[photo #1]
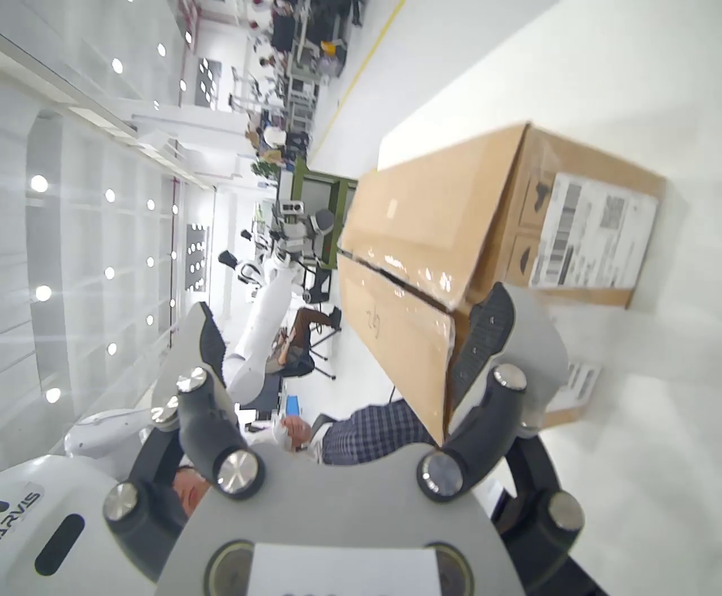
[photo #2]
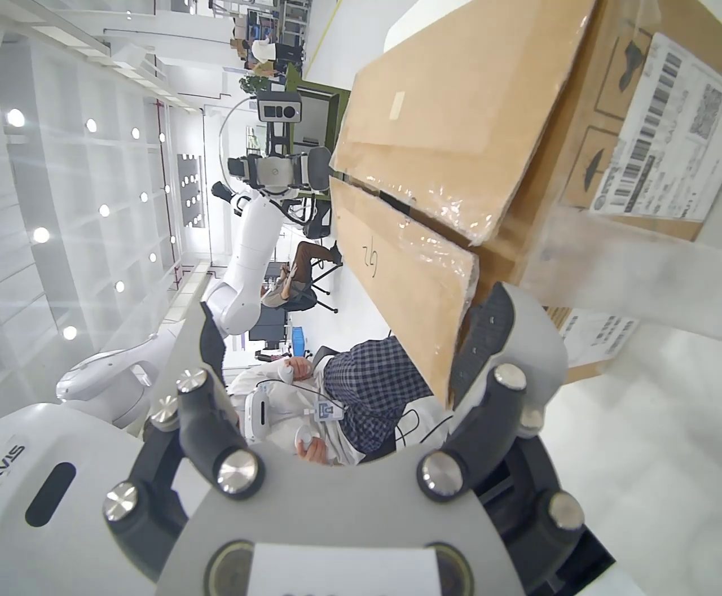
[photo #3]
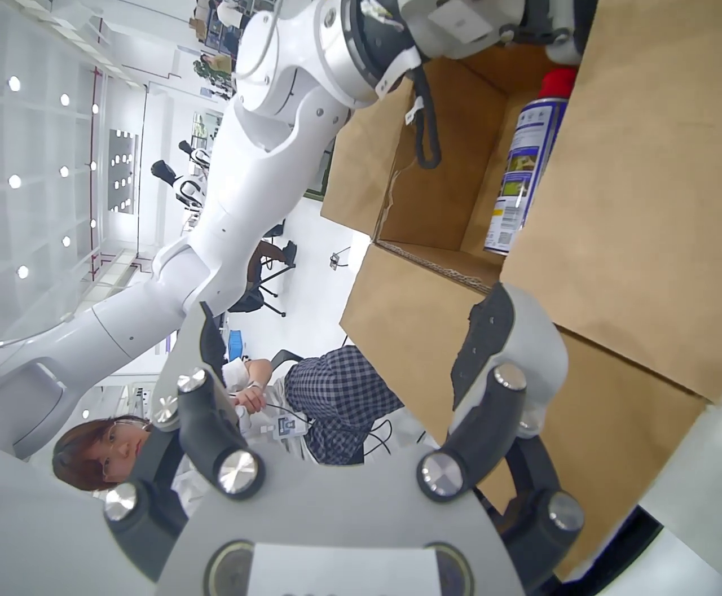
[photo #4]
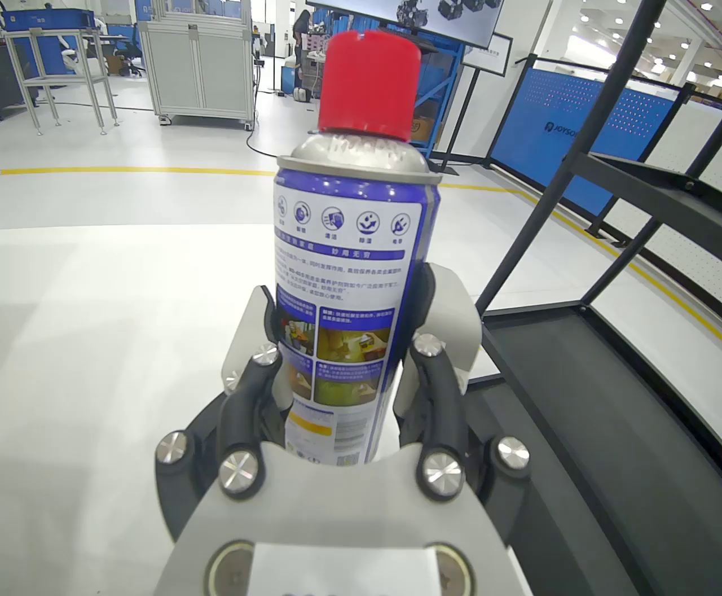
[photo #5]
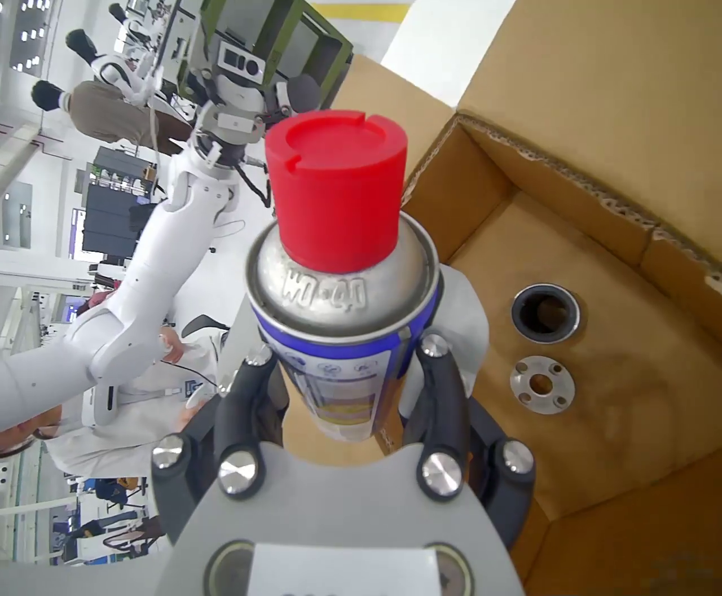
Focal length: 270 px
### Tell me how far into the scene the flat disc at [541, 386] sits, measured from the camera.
It's roughly 10.5 in from the lens.

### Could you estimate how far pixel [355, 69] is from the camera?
9.7 in from the camera.

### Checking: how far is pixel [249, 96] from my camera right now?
11.6 in.

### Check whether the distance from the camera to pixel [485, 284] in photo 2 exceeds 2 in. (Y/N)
Y

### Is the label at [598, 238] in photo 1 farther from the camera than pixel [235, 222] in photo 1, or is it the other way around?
pixel [235, 222] in photo 1

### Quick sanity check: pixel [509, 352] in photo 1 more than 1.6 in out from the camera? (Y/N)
Y

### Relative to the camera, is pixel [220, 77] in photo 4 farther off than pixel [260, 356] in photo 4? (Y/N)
Y

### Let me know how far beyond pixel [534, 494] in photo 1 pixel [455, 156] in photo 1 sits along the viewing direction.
Estimated 5.7 in.

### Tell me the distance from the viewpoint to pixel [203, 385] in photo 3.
The camera is 3.0 in from pixel [203, 385] in photo 3.

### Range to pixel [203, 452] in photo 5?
2.9 in from the camera.

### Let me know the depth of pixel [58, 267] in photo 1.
Looks like 141.4 in.

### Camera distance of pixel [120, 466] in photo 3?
22.6 in, roughly.

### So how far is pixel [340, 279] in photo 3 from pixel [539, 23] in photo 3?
About 74.5 in apart.

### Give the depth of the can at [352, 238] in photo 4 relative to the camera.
I'd say 3.1 in.

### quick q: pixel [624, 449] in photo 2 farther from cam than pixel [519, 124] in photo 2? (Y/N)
Y

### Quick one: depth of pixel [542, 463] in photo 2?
I'd say 2.7 in.

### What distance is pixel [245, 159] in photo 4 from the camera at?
It's 86.1 in away.

